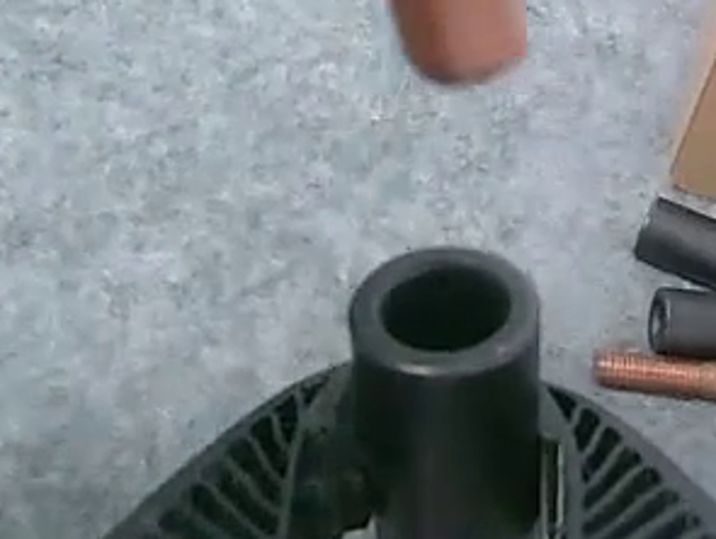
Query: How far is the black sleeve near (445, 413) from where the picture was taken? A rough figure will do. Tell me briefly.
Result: Roughly 0.11 m from the viewpoint.
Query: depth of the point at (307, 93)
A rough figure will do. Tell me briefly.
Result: 0.34 m, roughly.
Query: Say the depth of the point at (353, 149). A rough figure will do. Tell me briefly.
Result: Roughly 0.33 m.
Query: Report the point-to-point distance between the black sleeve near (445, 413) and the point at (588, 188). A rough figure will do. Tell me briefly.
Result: Roughly 0.22 m in a straight line.
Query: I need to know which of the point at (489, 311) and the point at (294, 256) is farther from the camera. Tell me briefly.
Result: Farther: the point at (294, 256)
